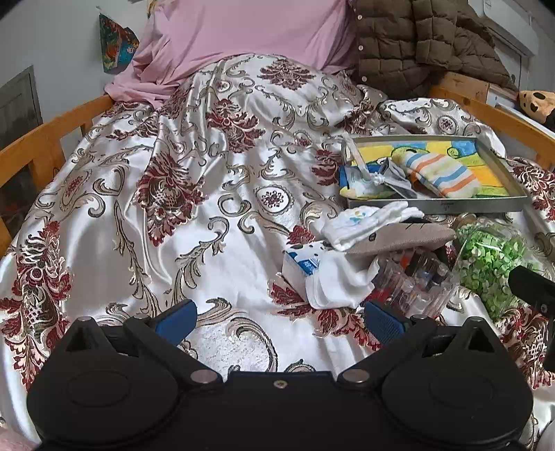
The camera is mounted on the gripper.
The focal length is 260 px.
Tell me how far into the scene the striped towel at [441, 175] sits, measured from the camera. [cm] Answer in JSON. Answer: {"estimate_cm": 39.0}
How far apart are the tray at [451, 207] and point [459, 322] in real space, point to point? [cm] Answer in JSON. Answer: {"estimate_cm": 20.8}
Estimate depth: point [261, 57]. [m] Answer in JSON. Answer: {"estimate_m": 0.738}
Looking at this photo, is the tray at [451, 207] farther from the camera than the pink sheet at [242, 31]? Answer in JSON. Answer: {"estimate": false}
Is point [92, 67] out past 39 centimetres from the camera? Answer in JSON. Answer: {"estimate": true}
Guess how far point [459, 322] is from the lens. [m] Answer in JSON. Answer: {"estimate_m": 0.242}
